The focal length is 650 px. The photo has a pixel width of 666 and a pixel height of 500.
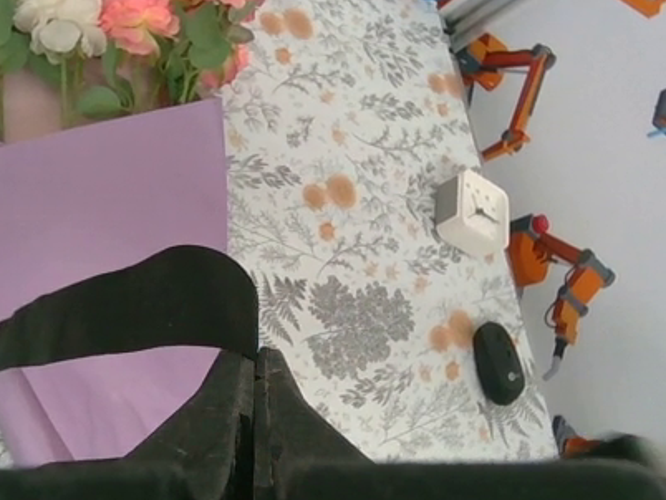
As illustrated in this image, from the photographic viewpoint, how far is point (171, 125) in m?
0.566

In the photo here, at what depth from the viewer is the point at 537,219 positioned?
3.039ft

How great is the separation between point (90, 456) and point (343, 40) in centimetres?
76.8

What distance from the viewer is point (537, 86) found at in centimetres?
91.7

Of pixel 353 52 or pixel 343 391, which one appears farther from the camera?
pixel 353 52

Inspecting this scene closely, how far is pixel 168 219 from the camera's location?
1.782 ft

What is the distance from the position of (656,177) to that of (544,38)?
23.9 centimetres

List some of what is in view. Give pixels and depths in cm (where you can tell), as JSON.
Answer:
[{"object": "black ribbon", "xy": [98, 310]}, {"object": "counter", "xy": [355, 207], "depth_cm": 72.8}]

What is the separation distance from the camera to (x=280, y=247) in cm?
64.7

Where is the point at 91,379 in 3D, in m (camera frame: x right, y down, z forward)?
(-0.177, 0.096, 0.456)

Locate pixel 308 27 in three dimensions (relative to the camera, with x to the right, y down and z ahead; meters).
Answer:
(-0.029, -0.257, 0.761)

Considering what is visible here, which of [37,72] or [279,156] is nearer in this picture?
[37,72]

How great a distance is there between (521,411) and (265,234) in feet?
1.316

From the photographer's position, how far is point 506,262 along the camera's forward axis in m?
0.877

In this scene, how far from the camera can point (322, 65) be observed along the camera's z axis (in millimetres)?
757

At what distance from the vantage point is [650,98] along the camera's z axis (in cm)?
81.4

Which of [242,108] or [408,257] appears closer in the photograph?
[242,108]

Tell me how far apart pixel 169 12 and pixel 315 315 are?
0.315 meters
